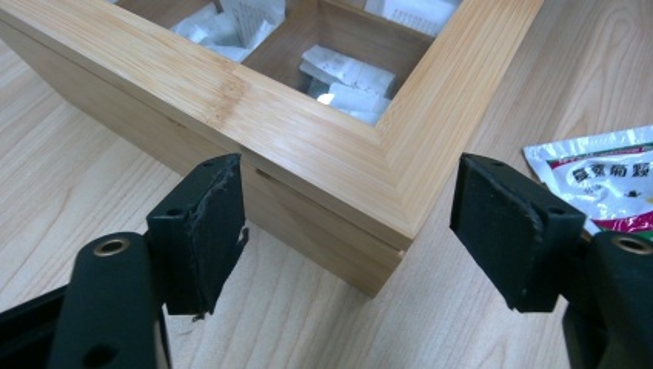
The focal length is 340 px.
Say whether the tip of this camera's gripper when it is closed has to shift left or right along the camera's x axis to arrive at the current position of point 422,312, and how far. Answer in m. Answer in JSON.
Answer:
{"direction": "right", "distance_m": 0.034}

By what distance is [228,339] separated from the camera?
0.150 metres

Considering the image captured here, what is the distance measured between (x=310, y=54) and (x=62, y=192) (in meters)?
0.157

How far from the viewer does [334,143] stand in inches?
3.68

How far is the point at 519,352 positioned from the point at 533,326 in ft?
0.046

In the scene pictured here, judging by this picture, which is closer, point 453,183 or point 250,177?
point 250,177

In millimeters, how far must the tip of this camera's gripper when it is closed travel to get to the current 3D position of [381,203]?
28

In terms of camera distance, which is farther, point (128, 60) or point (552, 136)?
point (552, 136)

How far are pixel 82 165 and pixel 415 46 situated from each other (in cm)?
19.2

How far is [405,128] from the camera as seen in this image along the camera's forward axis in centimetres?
9.5

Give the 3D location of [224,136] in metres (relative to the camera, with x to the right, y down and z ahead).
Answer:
(-0.030, -0.014, 0.097)

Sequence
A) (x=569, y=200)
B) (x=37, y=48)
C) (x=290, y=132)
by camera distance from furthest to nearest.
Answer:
(x=569, y=200), (x=37, y=48), (x=290, y=132)

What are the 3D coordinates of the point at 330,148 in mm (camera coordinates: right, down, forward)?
(1, -10, 93)

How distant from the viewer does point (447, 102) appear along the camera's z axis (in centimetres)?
9.9

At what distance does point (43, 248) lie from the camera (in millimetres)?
171

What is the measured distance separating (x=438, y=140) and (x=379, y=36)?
0.066m

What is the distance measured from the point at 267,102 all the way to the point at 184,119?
28 mm

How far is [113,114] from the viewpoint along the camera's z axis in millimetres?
164

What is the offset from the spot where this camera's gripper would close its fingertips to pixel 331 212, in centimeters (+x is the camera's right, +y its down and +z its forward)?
(-0.8, 0.6, -1.4)

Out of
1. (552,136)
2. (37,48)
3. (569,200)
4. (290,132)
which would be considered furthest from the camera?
(552,136)

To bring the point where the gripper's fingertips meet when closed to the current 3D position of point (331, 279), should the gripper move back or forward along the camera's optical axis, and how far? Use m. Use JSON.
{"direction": "forward", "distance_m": 0.050}

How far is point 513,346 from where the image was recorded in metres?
0.146

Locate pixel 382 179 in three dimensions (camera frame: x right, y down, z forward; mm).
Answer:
(15, -1, 87)

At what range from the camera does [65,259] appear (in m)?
0.168

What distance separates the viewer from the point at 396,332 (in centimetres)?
15.0

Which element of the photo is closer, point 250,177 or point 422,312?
point 250,177

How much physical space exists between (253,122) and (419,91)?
51 millimetres
